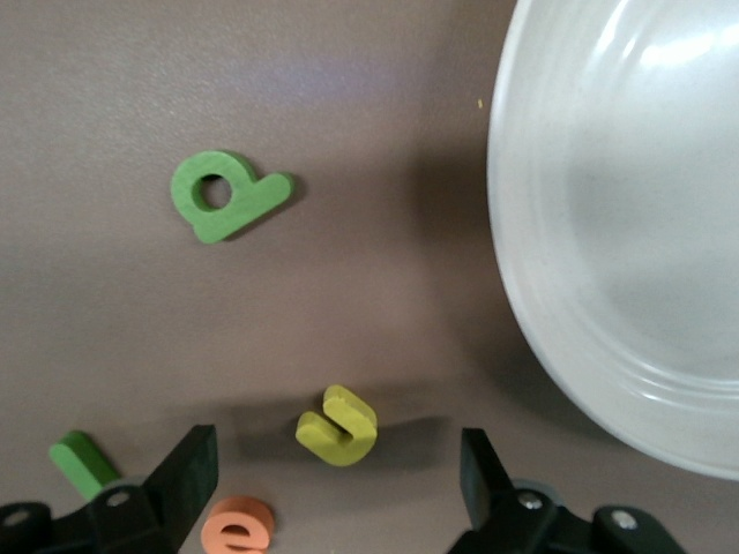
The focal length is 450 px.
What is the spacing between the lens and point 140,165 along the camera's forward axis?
134 millimetres

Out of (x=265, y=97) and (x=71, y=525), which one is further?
(x=265, y=97)

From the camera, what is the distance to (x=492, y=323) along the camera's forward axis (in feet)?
0.48

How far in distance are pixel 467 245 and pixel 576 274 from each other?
0.113 feet

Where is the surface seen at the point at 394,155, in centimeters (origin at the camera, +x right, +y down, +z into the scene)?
(0.6, -3.7, 13.3)

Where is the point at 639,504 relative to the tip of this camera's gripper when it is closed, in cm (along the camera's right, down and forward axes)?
(11.2, 2.6, 0.5)

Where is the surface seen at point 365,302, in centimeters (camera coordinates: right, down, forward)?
(-0.2, 0.8, 14.6)

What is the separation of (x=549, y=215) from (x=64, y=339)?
161 millimetres

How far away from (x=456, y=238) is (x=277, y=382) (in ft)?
0.25

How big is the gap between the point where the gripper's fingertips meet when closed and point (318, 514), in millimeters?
32

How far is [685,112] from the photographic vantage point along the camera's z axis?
0.414 ft

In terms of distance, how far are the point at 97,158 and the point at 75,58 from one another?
1.09 inches

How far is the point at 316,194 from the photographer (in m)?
0.14

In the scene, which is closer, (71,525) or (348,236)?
(71,525)

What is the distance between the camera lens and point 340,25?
0.405ft

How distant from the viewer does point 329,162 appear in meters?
0.13

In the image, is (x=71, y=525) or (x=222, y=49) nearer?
(x=71, y=525)

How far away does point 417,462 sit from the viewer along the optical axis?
0.16m

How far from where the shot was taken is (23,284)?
144 mm

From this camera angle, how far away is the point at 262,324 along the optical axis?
0.485ft

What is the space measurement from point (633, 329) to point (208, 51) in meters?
0.15

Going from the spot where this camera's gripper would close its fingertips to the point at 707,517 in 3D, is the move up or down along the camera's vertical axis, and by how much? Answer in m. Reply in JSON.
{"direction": "down", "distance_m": 0.032}

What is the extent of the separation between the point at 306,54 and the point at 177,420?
129 millimetres

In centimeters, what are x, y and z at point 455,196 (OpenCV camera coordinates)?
(2.5, -2.5, 13.6)

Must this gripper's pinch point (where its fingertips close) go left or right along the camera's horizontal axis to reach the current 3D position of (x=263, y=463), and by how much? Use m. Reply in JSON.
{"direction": "left", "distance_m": 0.029}
